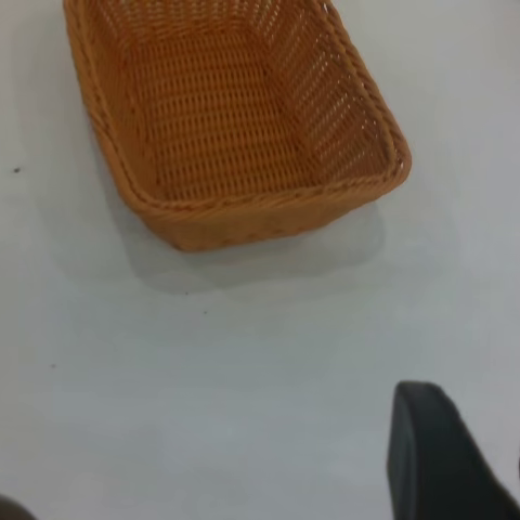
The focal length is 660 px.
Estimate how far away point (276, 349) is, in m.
0.464
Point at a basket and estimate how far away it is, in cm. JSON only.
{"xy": [246, 127], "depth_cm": 56.1}
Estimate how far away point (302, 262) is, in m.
0.504
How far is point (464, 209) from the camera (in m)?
0.542
